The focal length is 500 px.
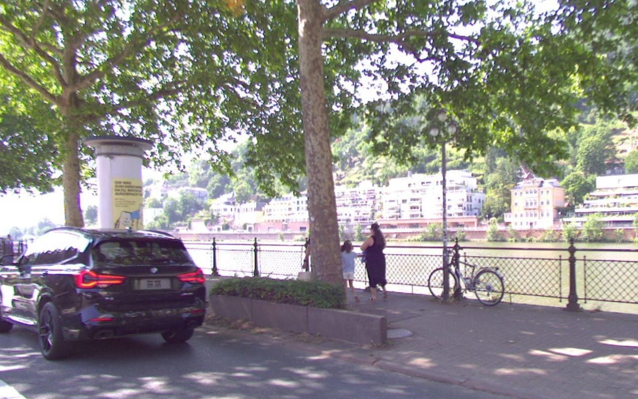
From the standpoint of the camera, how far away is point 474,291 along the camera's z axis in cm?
984

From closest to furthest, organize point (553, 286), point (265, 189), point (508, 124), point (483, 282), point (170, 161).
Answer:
point (553, 286) < point (483, 282) < point (508, 124) < point (265, 189) < point (170, 161)

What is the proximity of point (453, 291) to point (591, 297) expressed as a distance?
8.79 ft

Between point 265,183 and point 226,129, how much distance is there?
2.37 meters

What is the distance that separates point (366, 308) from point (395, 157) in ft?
20.6

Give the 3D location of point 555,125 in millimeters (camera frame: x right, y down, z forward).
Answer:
(5619, -1734, 11532)

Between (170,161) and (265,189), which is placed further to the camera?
(170,161)

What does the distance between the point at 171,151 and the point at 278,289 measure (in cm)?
1857

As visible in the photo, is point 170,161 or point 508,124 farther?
point 170,161

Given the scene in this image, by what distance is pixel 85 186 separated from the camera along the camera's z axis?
21.9 meters

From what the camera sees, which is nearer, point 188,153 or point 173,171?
point 173,171

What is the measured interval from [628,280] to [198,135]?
18316 mm

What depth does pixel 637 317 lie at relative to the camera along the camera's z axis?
24.8ft

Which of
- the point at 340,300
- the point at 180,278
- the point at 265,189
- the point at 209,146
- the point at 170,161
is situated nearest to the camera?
the point at 180,278

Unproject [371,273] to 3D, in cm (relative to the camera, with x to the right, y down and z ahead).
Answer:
(113, 154, 1064)

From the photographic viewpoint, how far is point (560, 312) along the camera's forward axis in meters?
8.39

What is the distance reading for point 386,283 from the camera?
1076cm

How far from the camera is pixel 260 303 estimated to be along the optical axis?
343 inches

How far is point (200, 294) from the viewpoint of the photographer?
6.14 metres

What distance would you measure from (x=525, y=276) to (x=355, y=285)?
3.43 meters

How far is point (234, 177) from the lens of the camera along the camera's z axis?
22356 mm

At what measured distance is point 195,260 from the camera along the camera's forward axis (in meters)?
6.22

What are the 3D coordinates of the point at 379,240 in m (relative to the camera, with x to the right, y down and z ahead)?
(1.30, 0.86, 10.64)
